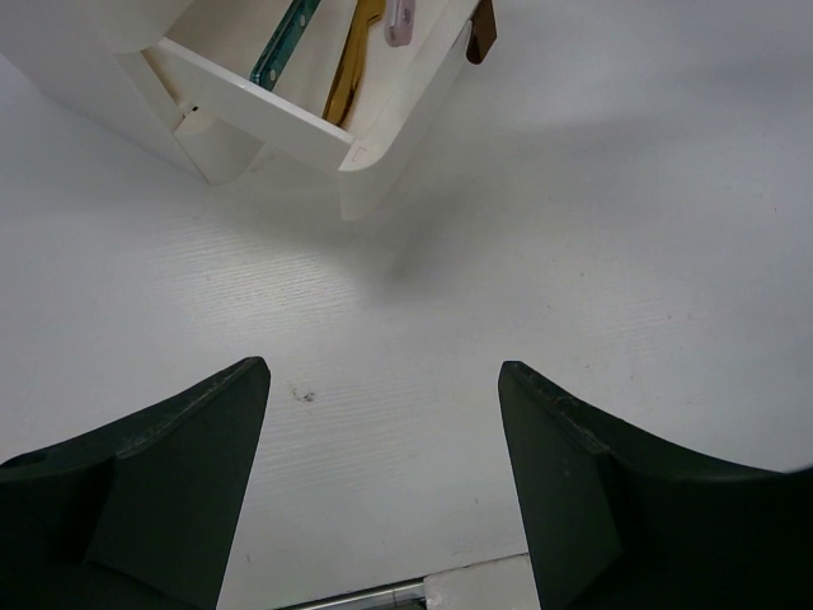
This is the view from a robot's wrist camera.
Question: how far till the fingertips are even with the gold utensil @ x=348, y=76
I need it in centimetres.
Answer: about 23.1 centimeters

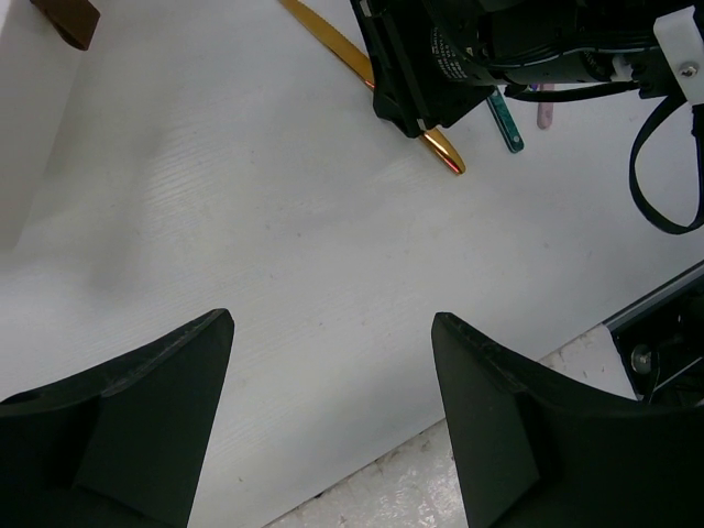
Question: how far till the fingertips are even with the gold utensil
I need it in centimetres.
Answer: about 30.0 centimeters

